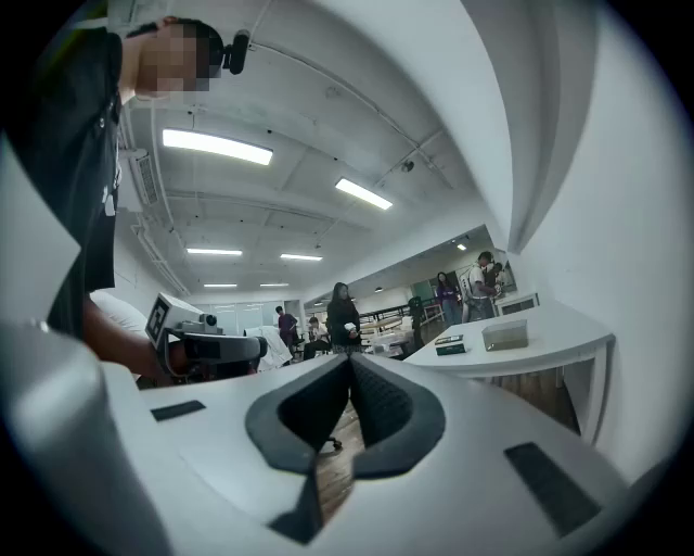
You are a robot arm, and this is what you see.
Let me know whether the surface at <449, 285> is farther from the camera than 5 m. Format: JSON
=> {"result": false}
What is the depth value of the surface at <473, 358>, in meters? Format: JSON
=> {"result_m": 0.64}
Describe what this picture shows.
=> A fisheye wrist-camera view past dark gripper jaws into a bright white room with ceiling lights, a white table on the right, several people in the background and a person in dark clothing close by on the left.
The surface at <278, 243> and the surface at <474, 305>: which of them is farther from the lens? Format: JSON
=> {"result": "surface at <278, 243>"}
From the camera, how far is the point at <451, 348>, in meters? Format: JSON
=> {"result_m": 0.79}
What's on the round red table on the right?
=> The table is white with straight edges, not round and red.
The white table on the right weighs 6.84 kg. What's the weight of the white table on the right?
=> 6.84 kg
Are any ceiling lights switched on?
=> Yes, several ceiling light panels are lit.
